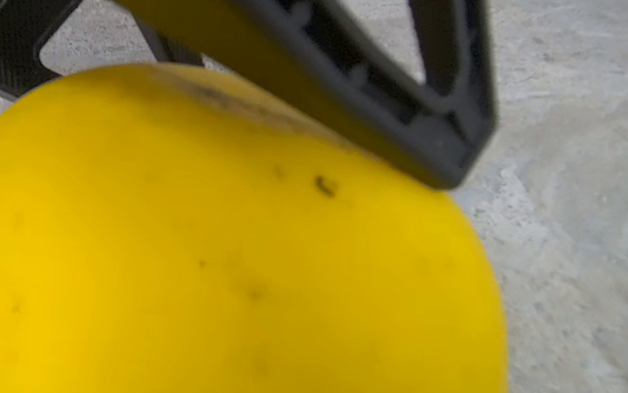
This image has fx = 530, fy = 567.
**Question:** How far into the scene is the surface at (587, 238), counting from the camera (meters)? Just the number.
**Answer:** 0.25

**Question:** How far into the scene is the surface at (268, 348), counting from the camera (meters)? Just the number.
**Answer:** 0.07

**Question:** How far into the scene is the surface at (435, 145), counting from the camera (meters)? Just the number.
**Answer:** 0.09

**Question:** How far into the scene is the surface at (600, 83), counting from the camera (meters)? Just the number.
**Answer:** 0.32

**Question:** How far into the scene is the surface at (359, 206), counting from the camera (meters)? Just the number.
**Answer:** 0.08

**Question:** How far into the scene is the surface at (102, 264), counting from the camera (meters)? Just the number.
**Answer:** 0.06

